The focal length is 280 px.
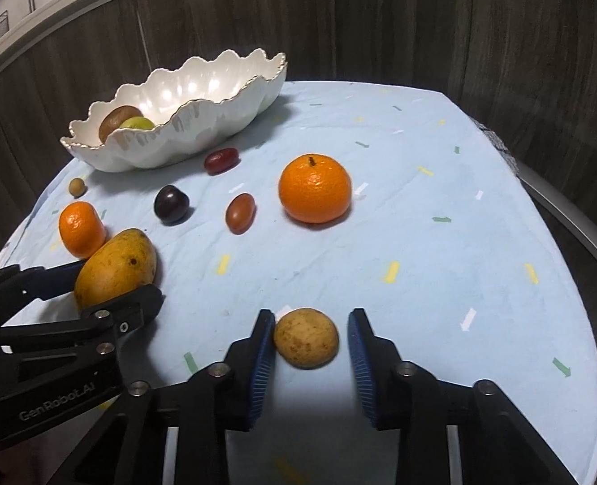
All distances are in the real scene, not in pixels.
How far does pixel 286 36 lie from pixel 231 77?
0.942 feet

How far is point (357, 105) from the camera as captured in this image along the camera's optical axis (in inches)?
12.17

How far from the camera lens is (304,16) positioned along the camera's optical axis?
0.48 metres

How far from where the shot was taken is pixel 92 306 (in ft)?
0.32

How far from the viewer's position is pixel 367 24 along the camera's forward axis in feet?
1.41

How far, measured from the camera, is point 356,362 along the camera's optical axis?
9.9 cm

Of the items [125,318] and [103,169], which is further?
[103,169]

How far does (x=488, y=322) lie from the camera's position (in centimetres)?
11.3

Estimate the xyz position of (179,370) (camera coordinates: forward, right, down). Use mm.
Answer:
(115, -58, 62)

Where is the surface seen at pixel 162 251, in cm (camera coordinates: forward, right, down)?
(17.3, -9.3, 0.6)

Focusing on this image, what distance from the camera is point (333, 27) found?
52.5 cm

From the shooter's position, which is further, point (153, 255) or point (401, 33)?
point (401, 33)

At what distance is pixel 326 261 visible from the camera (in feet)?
0.50

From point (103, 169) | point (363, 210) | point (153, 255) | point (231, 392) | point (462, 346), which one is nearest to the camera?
point (231, 392)

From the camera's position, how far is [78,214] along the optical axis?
6.15 inches

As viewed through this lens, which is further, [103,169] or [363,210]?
[103,169]

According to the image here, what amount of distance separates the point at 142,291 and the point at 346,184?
130 millimetres

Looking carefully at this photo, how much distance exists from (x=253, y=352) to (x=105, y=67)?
616 millimetres

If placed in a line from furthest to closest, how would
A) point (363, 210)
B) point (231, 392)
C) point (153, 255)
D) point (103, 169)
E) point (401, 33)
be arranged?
point (401, 33) → point (103, 169) → point (363, 210) → point (153, 255) → point (231, 392)

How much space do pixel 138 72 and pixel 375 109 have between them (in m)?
0.48

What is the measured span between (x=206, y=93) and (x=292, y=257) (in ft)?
1.11

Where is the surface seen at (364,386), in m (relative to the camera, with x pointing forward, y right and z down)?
(0.084, 0.022, 0.049)

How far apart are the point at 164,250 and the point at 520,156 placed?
0.45 metres
